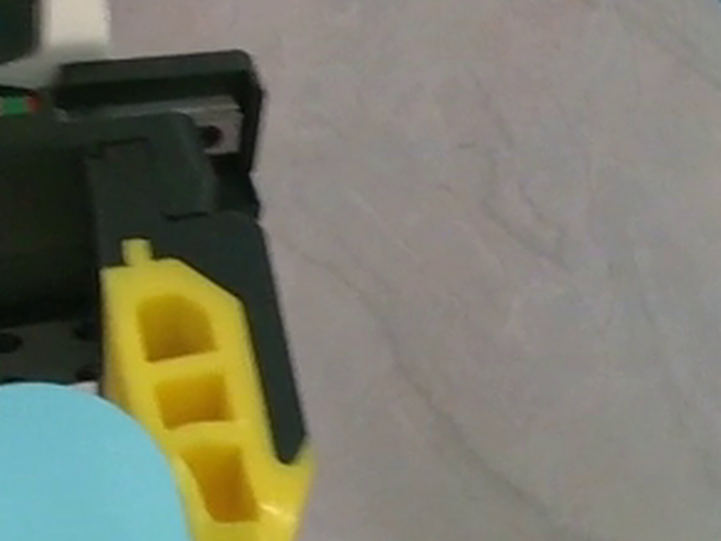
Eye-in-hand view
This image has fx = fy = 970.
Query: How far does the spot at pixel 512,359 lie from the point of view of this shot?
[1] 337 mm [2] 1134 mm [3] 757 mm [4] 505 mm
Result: 4
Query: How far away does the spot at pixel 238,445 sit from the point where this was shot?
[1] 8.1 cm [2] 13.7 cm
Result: 2
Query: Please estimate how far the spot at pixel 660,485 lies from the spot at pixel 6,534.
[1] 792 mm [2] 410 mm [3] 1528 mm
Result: 2
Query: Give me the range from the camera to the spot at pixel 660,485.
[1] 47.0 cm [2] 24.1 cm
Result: 1
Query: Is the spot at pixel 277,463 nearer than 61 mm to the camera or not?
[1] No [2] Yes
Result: 1
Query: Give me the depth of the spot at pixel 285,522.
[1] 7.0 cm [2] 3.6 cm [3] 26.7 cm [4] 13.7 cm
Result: 4
